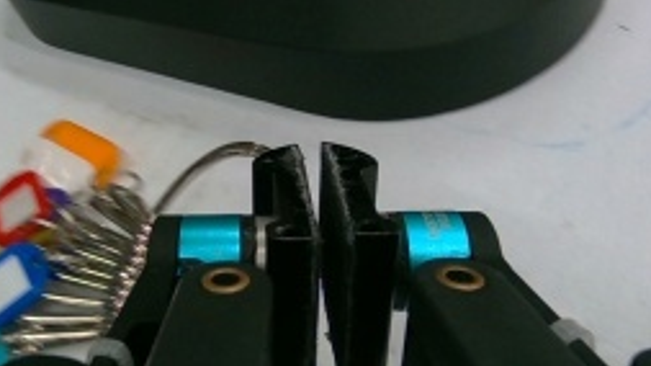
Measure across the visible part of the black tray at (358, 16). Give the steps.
Physical span ≈ 23.5 cm
Opposite edges: (24, 16), (593, 16)
Span in the image = 593 - 24 = 569 px
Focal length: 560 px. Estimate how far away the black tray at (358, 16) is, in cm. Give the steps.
Depth = focal length · physical span / span in the image = 560 · 23.5 / 569 = 23.1 cm
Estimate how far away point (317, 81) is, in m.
0.186
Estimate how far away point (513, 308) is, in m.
0.070
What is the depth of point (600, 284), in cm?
14.2
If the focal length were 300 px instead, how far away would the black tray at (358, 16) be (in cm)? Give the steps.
Depth = focal length · physical span / span in the image = 300 · 23.5 / 569 = 12.4 cm
